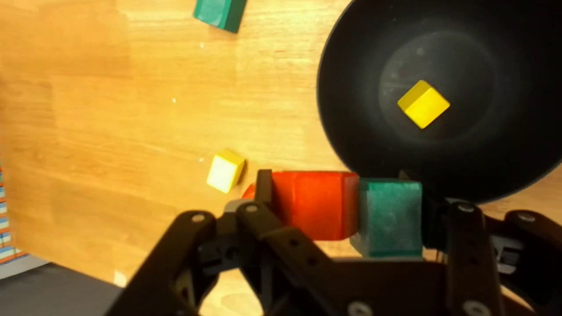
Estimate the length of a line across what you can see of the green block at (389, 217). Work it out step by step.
Real span ≈ 2.6 cm
Edge pixels: (358, 217), (420, 217)
Span in pixels = 420 - 358 = 62 px
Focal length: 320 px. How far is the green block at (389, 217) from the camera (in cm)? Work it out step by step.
Depth = focal length * real span / span in pixels = 320 * 2.6 / 62 = 13.4 cm
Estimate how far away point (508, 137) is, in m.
0.23
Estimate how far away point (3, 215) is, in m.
0.55
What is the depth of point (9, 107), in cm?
49.6
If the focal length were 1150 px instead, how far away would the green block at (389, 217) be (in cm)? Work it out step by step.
Depth = focal length * real span / span in pixels = 1150 * 2.6 / 62 = 48.2 cm
